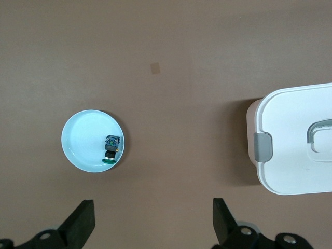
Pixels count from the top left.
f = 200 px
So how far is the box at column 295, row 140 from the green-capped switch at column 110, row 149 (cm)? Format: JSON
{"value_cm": 45.8}
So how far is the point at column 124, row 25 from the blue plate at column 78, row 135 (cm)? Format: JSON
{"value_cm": 34.1}
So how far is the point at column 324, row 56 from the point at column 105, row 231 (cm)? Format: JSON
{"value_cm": 82.3}
